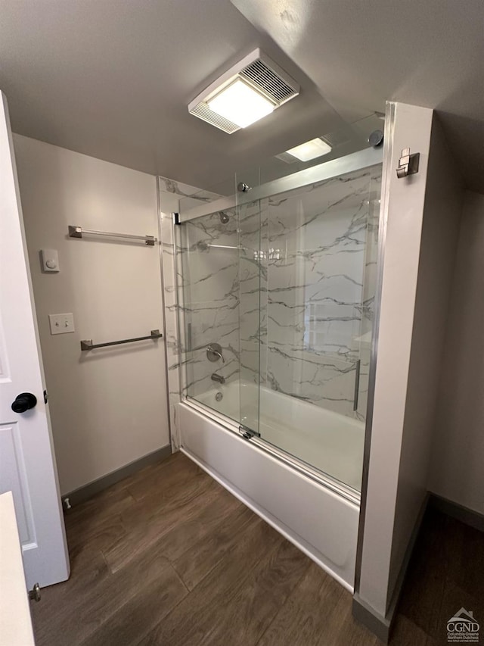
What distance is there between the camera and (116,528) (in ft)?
5.23

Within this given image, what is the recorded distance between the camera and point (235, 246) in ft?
7.77

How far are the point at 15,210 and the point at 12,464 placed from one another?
1.10 metres

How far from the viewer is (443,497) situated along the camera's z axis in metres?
1.70

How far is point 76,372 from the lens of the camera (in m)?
1.71

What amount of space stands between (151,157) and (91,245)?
0.69 m

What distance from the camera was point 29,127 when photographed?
133 cm

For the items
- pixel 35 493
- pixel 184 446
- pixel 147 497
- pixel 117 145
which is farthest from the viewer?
pixel 184 446

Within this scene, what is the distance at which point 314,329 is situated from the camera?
7.22 ft

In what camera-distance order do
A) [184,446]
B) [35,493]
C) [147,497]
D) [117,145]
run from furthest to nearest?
1. [184,446]
2. [147,497]
3. [117,145]
4. [35,493]

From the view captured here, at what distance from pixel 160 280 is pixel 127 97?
1.15 m

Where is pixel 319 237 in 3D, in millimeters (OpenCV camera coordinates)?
(624, -688, 2102)

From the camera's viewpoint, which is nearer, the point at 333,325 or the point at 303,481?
the point at 303,481

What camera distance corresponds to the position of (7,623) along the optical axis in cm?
49

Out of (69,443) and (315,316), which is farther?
(315,316)

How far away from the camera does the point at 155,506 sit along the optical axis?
175 centimetres

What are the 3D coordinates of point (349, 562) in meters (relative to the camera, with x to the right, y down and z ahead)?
(0.51, 1.13, 1.23)

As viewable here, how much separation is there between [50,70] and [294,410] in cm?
246

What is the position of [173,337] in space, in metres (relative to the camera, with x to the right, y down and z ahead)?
(-0.58, 0.12, 2.21)

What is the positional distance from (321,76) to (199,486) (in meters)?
2.33

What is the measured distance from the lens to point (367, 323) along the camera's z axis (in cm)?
189

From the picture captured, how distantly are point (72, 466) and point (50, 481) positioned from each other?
58 cm

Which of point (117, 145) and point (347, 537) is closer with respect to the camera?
point (347, 537)
